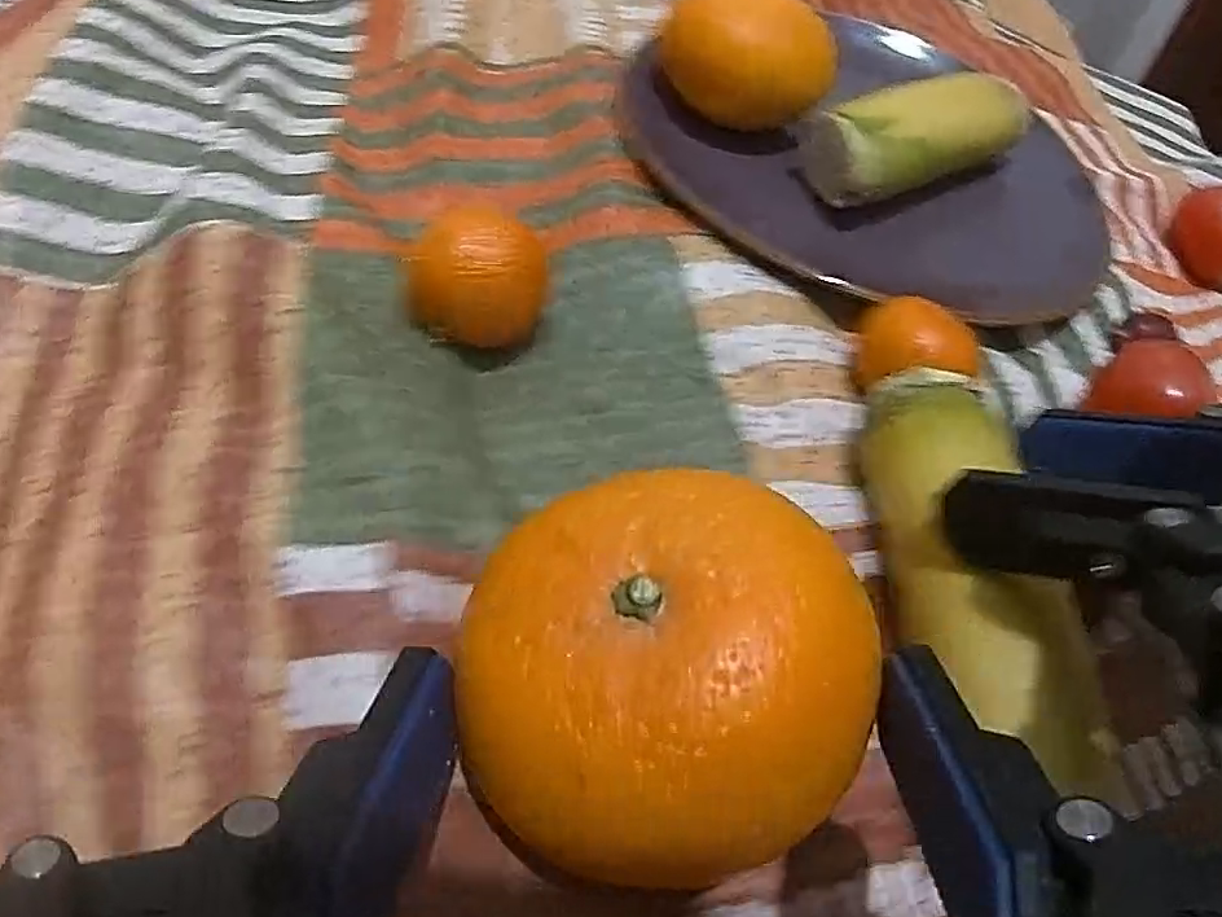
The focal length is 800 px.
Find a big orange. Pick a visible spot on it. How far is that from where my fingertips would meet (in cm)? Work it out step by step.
Where the fingertips would meet: pixel (671, 663), depth ≈ 13.1 cm
Big orange: pixel (664, 698), depth ≈ 9.8 cm
Ahead = object depth - fingertip depth = 9.8 - 13.1 = -3.3 cm
Right of the fingertips ≈ -0.1 cm
Down from the fingertips ≈ -0.4 cm
Straight-line distance = √(ahead² + right² + down²) = √((-3.3)² + (-0.1)² + (-0.4)²) = 3.3 cm
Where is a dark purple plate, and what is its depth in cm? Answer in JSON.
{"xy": [1002, 242], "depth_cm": 26.9}
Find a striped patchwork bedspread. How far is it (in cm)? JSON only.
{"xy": [82, 477], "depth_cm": 14.6}
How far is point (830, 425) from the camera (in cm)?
19.7
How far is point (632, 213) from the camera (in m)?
0.230
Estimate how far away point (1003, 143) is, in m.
0.278
